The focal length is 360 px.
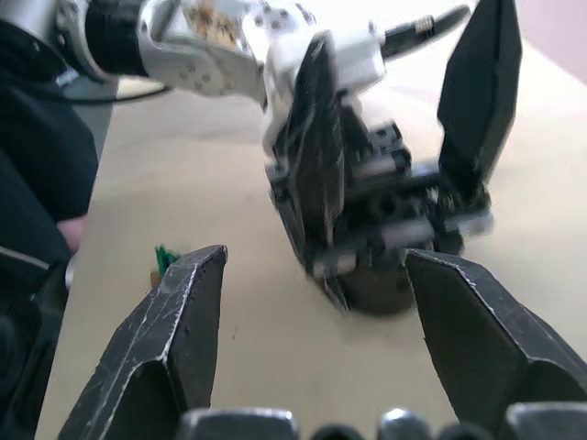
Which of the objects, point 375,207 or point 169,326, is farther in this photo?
point 375,207

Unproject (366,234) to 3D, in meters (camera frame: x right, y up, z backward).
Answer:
(0.027, -0.007, -0.144)

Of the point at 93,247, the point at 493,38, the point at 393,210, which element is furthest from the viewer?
the point at 93,247

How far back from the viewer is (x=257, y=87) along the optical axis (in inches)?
9.71

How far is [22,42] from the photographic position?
0.238m

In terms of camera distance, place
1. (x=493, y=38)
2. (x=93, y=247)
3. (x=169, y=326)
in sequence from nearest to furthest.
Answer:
(x=169, y=326)
(x=493, y=38)
(x=93, y=247)

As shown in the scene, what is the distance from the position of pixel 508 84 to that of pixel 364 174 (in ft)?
0.199

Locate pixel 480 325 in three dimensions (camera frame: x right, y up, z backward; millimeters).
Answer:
(34, -21, -68)

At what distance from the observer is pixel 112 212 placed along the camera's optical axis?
23.7 centimetres

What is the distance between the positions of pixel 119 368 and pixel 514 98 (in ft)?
0.392

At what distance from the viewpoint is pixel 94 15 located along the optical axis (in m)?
0.240

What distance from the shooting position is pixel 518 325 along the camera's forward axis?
0.207 ft

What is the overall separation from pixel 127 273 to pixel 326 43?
6.65 inches

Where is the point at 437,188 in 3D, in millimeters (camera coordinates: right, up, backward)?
(57, 11, -147)

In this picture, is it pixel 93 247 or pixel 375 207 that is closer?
pixel 375 207

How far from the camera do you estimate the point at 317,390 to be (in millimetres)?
154

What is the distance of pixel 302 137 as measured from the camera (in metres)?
0.105

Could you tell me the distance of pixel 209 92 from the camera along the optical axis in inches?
10.32

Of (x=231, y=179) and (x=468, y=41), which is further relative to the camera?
(x=231, y=179)

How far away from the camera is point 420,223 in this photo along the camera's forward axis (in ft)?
0.465

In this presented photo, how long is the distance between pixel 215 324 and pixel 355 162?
0.096m

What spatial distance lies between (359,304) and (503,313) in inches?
4.31

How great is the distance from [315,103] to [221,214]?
142 millimetres
